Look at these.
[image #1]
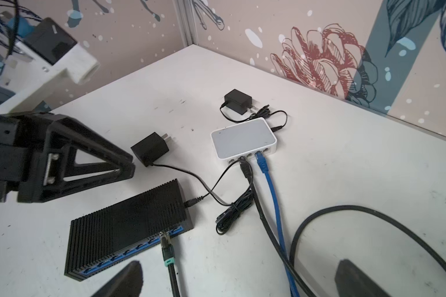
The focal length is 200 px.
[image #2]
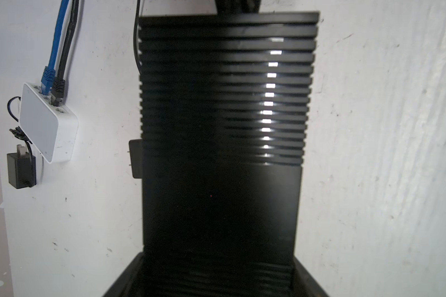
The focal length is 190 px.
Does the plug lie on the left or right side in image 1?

left

